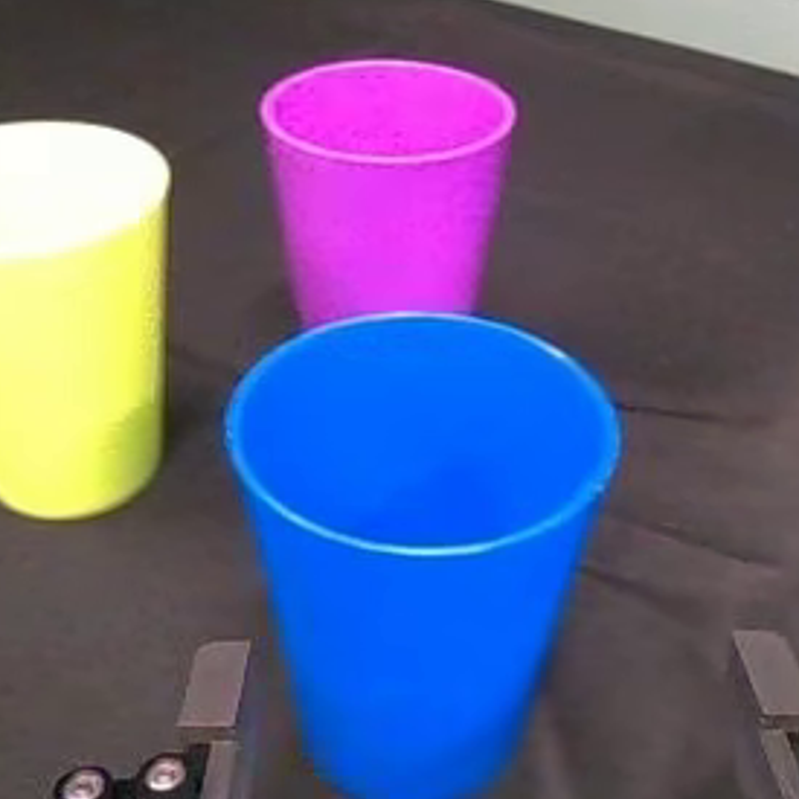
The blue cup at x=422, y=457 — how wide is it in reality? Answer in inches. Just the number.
2.1

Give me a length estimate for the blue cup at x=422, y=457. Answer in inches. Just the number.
3.5

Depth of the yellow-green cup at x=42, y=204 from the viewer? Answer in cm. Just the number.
27.8

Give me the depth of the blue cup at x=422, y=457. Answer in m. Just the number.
0.230

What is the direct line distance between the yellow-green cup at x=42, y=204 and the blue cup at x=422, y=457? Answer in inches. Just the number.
4.7

